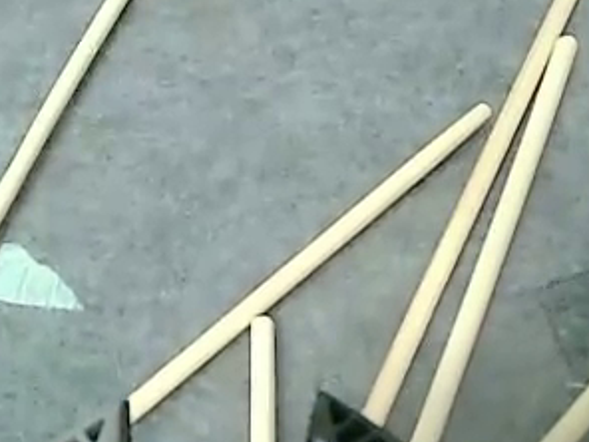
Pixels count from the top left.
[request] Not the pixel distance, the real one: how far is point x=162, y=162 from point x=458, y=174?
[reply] 7.8 centimeters
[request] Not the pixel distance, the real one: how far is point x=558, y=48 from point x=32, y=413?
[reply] 16.5 centimeters
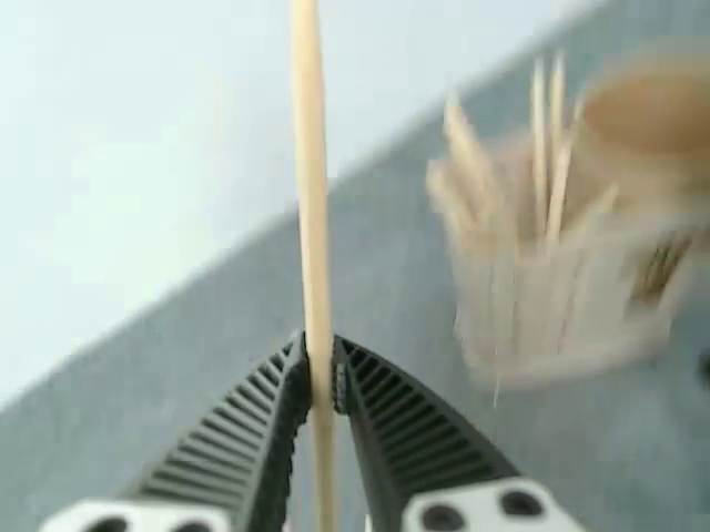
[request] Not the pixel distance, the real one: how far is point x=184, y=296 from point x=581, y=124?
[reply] 38.4 centimeters
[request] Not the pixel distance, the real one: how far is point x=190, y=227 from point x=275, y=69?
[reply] 16.1 centimeters
